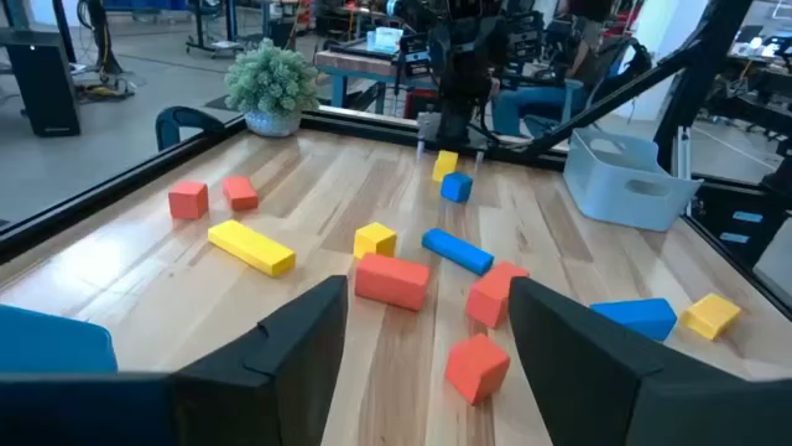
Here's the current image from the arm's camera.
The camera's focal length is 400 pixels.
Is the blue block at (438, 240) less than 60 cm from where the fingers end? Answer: Yes.
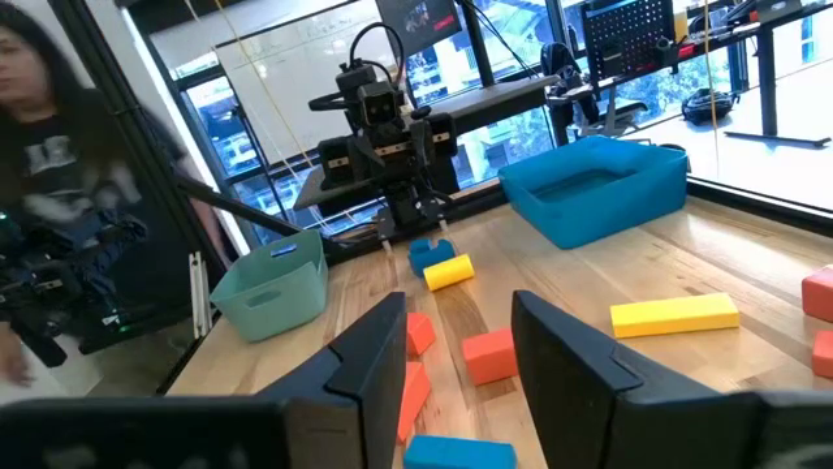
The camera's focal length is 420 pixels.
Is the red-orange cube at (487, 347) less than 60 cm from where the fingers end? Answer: Yes.
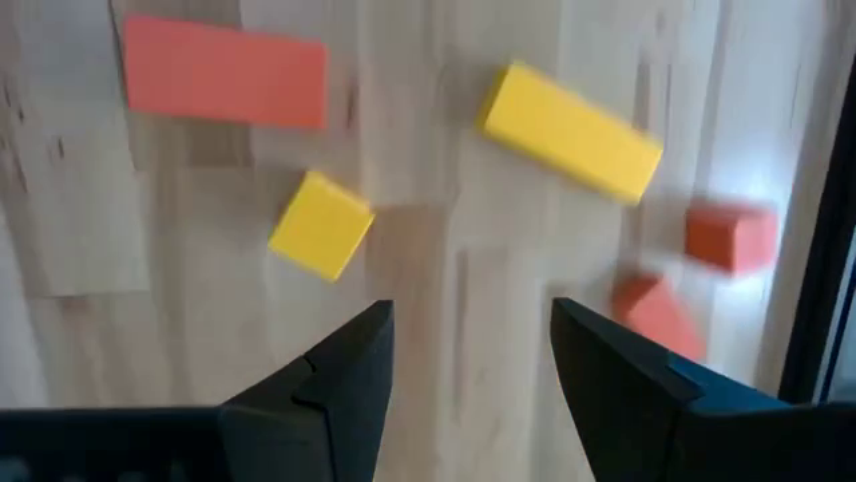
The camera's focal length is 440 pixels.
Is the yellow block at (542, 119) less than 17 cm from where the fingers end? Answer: Yes.
